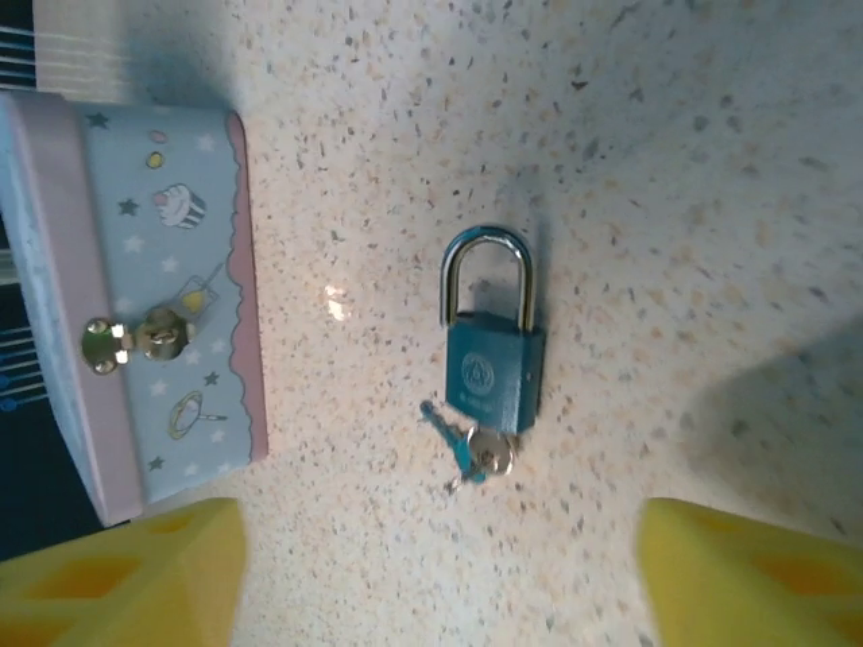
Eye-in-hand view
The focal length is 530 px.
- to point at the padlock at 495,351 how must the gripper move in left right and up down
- 0.013 m to the right, 0.014 m up.
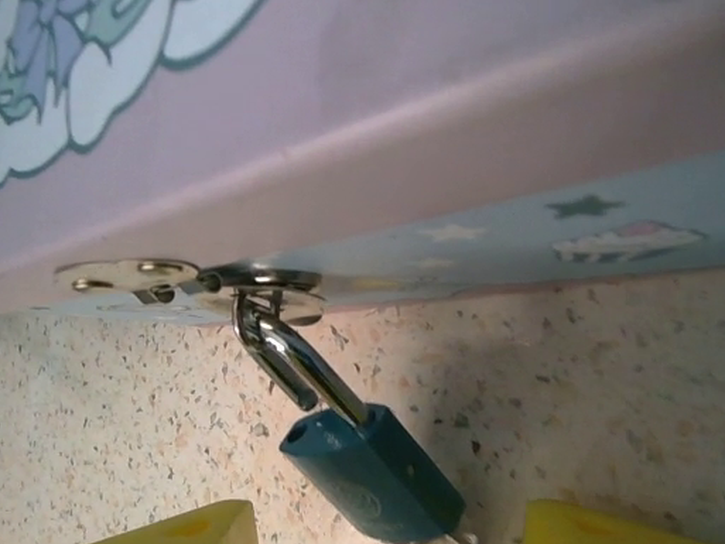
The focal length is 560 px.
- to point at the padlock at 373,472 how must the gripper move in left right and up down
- 0.003 m to the left, 0.012 m up.
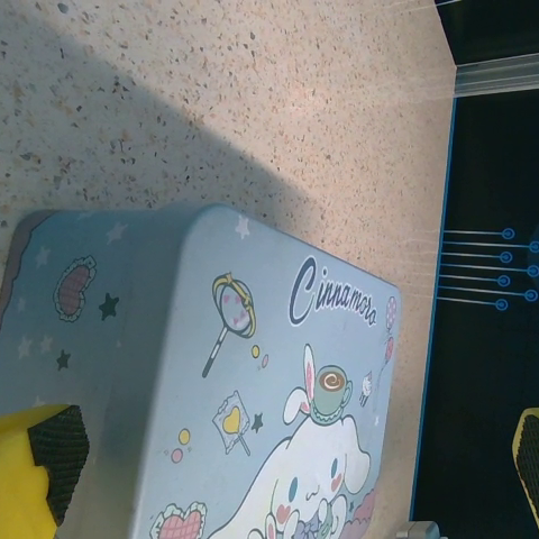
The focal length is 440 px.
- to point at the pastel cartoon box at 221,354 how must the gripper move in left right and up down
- 0.019 m to the left, 0.004 m up.
